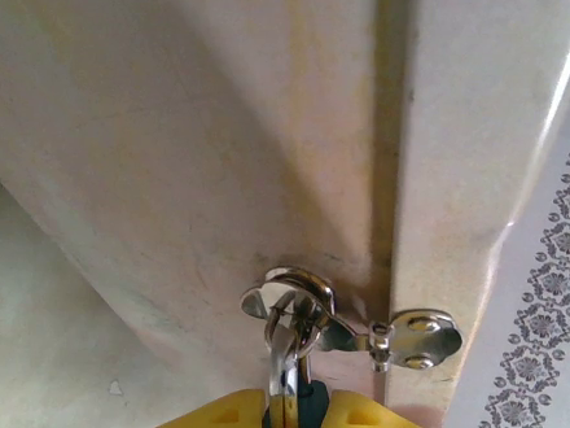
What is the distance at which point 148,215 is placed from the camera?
8.7 cm

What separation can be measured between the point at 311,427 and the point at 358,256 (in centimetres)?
2.7

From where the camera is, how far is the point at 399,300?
0.077 m

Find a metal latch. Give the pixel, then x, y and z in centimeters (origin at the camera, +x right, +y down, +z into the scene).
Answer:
[422, 337], at (2.2, 2.0, 8.2)

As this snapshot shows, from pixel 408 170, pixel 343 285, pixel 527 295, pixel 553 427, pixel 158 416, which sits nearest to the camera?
pixel 408 170

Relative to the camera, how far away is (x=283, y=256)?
0.264 ft

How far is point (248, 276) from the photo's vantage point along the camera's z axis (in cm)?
9.0

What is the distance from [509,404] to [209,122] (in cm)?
69.7

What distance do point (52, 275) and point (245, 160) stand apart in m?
0.112

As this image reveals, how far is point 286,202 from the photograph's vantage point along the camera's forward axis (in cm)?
7.1

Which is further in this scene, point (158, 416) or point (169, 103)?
point (158, 416)

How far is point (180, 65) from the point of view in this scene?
0.061 meters

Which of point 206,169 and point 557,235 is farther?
point 557,235

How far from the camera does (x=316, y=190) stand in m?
0.067

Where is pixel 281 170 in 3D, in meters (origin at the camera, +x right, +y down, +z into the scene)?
(0.000, -0.006, 0.067)

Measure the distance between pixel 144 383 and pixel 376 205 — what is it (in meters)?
0.186

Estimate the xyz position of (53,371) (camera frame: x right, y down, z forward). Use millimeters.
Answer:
(-77, 53, 167)

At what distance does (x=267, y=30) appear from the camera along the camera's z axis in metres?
0.054

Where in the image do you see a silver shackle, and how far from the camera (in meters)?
(285, 367), 0.076 meters
